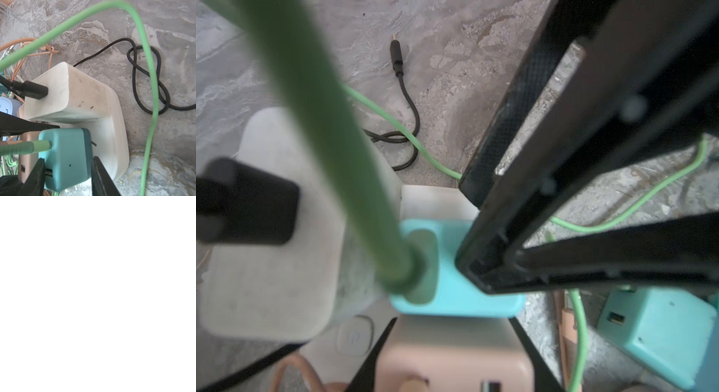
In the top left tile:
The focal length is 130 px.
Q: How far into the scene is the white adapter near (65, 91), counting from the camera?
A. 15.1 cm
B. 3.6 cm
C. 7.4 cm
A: C
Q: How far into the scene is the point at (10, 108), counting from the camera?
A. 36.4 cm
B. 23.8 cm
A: B
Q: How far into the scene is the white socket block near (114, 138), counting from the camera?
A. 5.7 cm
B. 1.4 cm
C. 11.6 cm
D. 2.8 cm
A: C
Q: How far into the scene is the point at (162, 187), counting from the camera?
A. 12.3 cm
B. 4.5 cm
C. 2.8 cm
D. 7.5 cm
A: A
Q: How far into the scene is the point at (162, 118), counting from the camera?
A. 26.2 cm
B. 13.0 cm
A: B
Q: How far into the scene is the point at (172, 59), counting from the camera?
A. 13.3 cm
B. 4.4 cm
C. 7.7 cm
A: A
